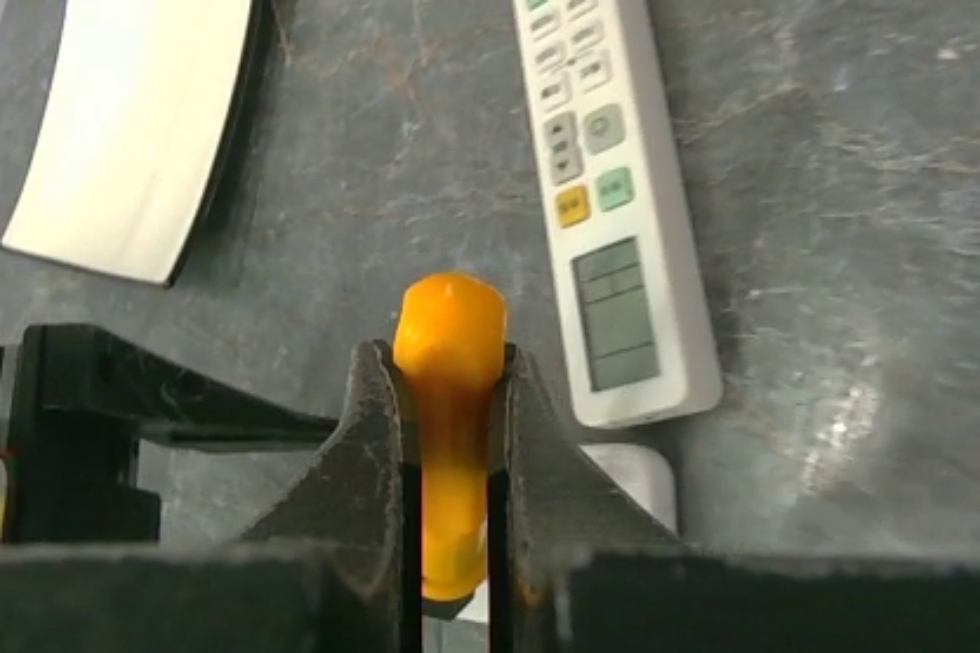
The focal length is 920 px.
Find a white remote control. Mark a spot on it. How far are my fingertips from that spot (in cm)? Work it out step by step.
Where the fingertips would meet: pixel (457, 369), depth ≈ 14.9 cm
White remote control: pixel (634, 319), depth ≈ 23.6 cm
Ahead = object depth − fingertip depth = 23.6 − 14.9 = 8.7 cm
Right of the fingertips ≈ 4.4 cm
Down from the fingertips ≈ -0.2 cm
Total distance = √(ahead² + right² + down²) = √(8.7² + 4.4² + (-0.2)²) = 9.8 cm
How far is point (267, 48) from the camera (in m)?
0.414
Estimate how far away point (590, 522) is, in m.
0.087
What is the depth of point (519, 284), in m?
0.289
